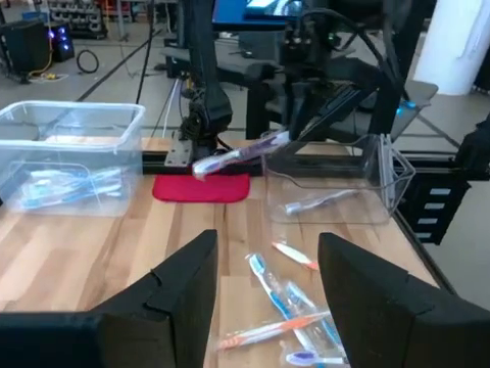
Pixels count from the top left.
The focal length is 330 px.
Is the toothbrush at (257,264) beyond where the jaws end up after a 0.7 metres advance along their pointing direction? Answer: nope
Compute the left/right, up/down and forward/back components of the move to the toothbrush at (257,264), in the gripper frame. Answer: right 0.017 metres, down 0.220 metres and forward 0.326 metres
